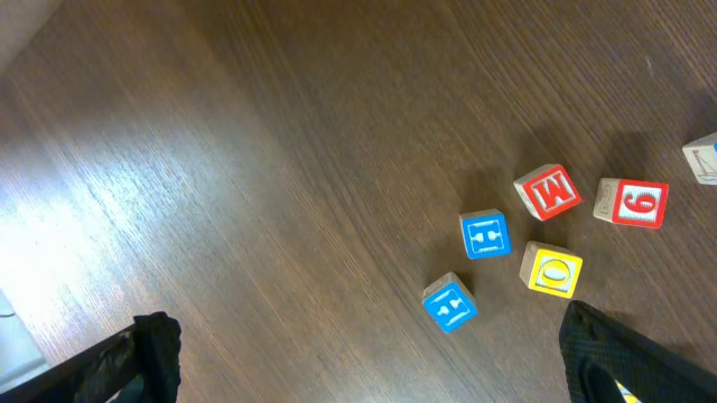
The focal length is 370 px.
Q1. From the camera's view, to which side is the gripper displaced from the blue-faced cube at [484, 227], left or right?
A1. Left.

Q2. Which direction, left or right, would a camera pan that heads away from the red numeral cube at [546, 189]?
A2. Left.

